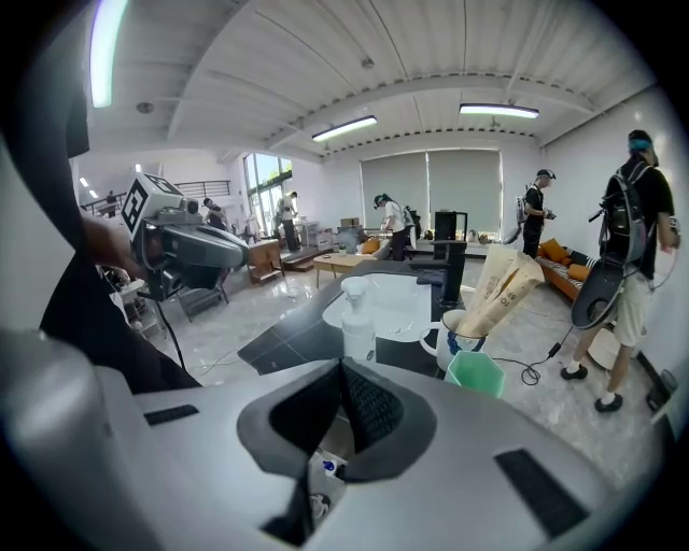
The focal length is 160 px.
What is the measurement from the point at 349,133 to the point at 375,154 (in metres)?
0.842

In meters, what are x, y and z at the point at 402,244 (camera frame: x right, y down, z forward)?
(0.991, -0.554, 2.695)

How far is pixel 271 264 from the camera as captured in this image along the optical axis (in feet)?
10.020

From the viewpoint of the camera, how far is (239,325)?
5.412 feet

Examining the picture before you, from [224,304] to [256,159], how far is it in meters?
4.290

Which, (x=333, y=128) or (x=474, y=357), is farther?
(x=333, y=128)

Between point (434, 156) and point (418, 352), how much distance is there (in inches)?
173.61

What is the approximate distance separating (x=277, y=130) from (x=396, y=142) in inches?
105.88

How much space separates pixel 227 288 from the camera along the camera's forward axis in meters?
2.714

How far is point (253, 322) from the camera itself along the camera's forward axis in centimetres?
171.2

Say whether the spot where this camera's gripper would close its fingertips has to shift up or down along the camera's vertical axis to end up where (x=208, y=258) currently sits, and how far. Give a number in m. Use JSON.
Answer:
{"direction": "up", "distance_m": 0.073}

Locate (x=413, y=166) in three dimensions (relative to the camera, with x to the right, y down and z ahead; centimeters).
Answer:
(163.3, -261.7, 323.7)

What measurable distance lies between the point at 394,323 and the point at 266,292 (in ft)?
7.883

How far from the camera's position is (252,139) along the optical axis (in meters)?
2.373

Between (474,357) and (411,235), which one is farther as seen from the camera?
(411,235)

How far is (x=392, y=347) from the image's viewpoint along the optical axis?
0.309 meters

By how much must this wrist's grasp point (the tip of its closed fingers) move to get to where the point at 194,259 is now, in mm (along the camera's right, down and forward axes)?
(-159, -72, 35)

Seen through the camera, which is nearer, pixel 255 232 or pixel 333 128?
pixel 333 128

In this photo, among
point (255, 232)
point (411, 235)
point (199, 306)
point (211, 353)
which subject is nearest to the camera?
point (211, 353)

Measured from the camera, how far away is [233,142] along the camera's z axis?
2115 millimetres

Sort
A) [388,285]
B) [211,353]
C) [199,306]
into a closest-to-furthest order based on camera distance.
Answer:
[388,285] < [211,353] < [199,306]

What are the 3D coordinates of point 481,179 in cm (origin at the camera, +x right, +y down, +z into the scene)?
(309.0, -220.7, 268.6)

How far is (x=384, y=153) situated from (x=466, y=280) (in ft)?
11.183

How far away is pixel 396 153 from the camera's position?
3240mm

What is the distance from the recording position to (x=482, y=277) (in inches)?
8.28

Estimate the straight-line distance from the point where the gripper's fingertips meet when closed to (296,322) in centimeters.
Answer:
34.2

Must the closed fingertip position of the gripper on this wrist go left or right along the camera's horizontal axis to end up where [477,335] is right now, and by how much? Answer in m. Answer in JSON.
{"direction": "right", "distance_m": 0.190}
